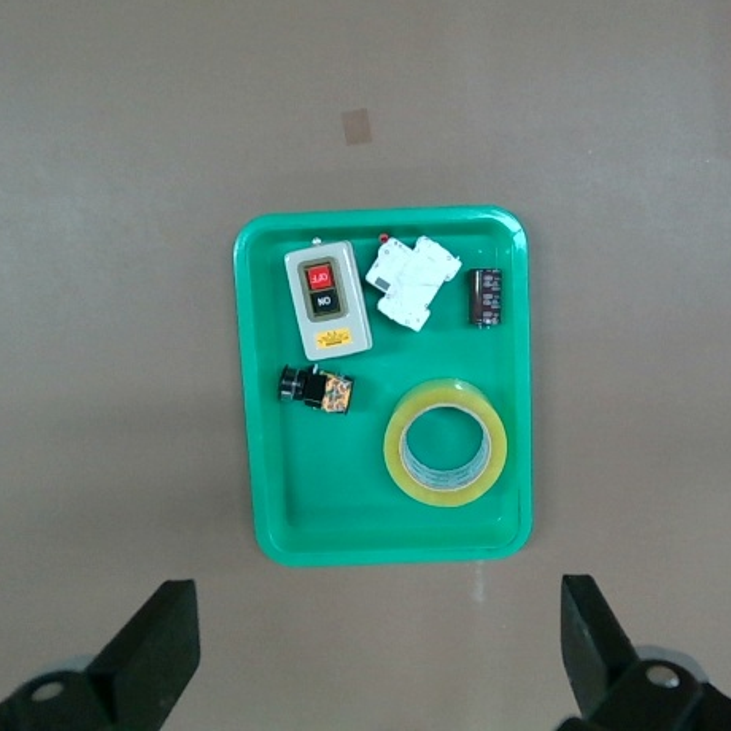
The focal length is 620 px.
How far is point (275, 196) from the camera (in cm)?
57.4
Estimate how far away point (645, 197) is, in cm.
57.5
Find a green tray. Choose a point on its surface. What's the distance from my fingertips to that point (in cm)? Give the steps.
Where the fingertips would meet: pixel (382, 589), depth ≈ 16.4 cm
Green tray: pixel (304, 501), depth ≈ 61.2 cm
Ahead = object depth - fingertip depth = 61.2 - 16.4 = 44.8 cm
Right of the fingertips ≈ -10.6 cm
Down from the fingertips ≈ 8.2 cm
Total distance = sqrt(ahead^2 + right^2 + down^2) = sqrt(44.8^2 + (-10.6)^2 + 8.2^2) = 46.8 cm
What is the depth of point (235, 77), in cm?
55.9
